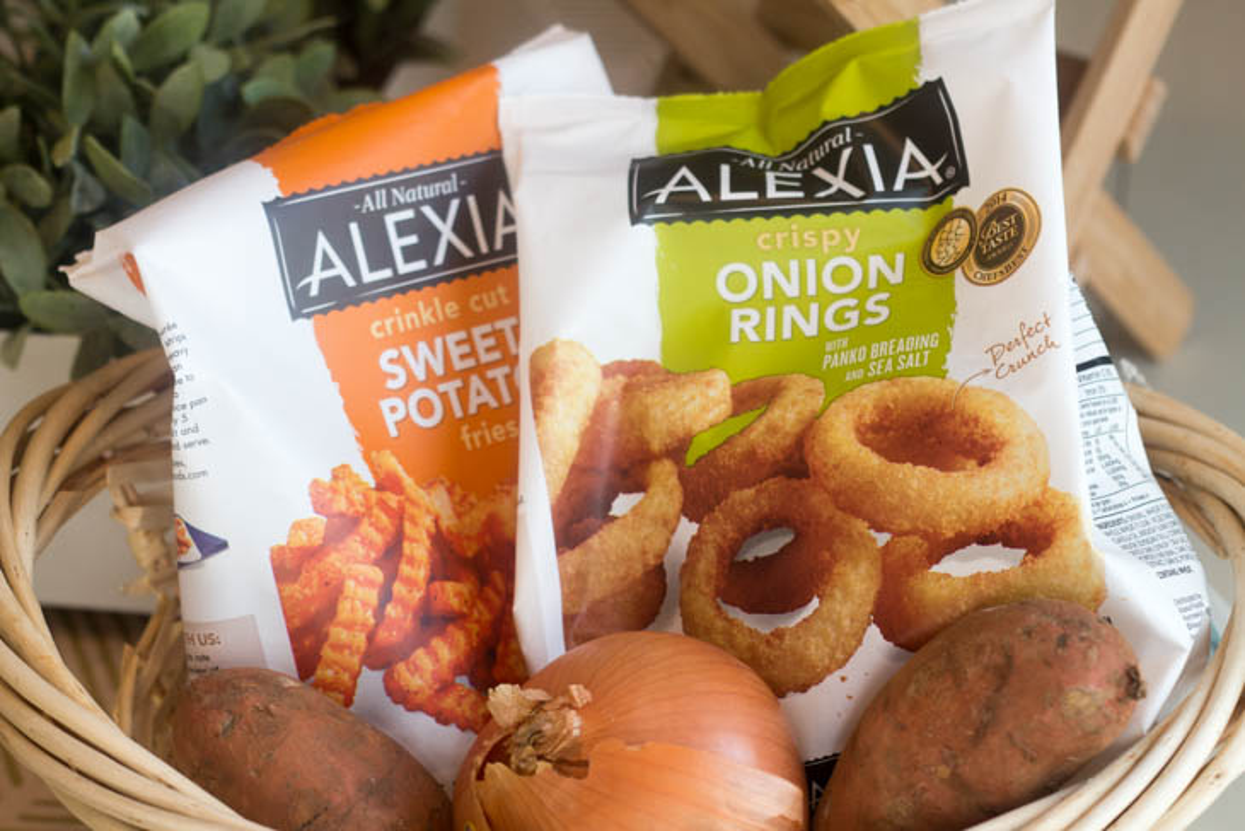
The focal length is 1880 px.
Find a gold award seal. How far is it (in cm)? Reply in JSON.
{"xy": [1003, 236], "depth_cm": 62.8}
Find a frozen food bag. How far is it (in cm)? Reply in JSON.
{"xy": [352, 400], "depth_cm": 67.4}
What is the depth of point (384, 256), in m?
0.676
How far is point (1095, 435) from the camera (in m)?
0.649
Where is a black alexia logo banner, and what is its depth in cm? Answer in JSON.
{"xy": [814, 169], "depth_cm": 65.6}
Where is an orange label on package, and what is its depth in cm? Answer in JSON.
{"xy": [411, 275], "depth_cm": 67.9}
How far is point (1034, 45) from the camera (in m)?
0.630
